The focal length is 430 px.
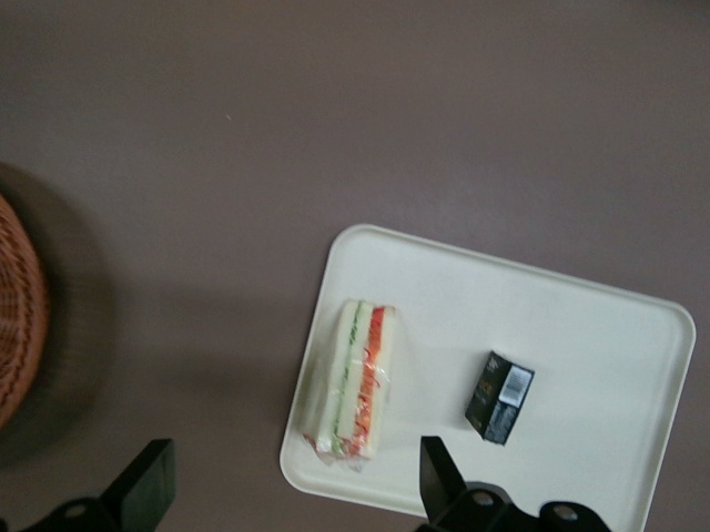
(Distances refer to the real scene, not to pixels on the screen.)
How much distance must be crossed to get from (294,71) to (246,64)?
0.149 feet

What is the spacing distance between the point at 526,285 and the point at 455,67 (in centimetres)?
22.5

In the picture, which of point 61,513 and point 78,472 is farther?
point 78,472

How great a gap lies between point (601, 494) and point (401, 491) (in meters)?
0.21

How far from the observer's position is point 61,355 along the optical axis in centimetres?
40.4

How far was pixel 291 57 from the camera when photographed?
40.8 cm

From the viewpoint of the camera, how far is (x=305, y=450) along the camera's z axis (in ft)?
1.38

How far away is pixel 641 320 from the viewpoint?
435 mm

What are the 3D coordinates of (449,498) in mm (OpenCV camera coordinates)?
(24, 59, 111)

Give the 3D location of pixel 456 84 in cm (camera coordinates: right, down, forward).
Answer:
(9.6, -18.2, 41.8)

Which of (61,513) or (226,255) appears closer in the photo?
(61,513)

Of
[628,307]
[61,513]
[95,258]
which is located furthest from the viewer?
[628,307]

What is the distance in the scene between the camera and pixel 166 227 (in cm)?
40.7

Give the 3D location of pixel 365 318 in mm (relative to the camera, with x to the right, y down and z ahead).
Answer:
(7, 44, 401)

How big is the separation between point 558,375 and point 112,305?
0.44 metres

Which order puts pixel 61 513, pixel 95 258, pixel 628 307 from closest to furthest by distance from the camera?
pixel 61 513, pixel 95 258, pixel 628 307

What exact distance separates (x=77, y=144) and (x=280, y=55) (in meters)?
0.21

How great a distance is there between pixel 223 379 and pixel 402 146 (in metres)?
0.28

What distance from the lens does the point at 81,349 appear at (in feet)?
1.33

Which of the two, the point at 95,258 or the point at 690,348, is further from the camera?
the point at 690,348

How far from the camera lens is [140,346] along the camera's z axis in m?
0.41

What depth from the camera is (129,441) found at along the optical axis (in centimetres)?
41.2

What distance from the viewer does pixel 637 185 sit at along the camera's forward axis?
1.415 ft
